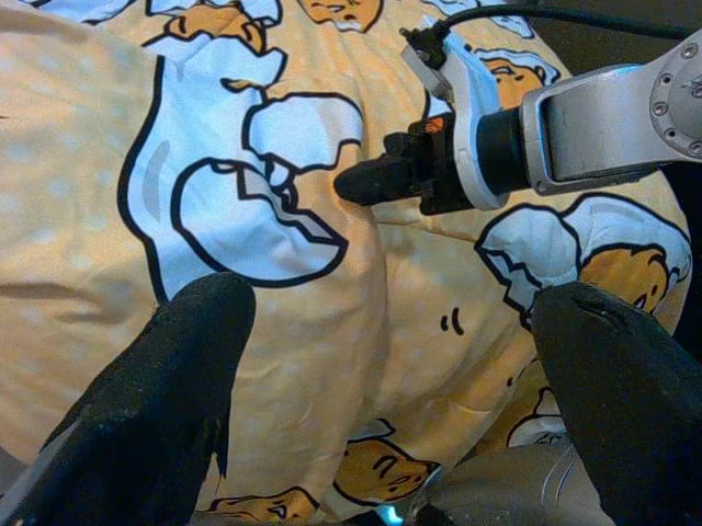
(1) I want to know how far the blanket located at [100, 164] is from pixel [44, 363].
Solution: Around 0.124 m.
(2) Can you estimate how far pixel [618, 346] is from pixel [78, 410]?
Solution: Around 0.081 m.
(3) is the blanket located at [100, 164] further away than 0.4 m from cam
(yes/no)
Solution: No.
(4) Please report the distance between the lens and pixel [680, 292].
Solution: Around 0.482 m.
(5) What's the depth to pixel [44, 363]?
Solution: Around 0.257 m.
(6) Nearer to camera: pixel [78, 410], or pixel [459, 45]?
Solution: Pixel [78, 410].
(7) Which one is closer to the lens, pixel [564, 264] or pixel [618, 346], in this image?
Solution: Pixel [618, 346].
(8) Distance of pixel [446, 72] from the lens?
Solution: Around 0.247 m.
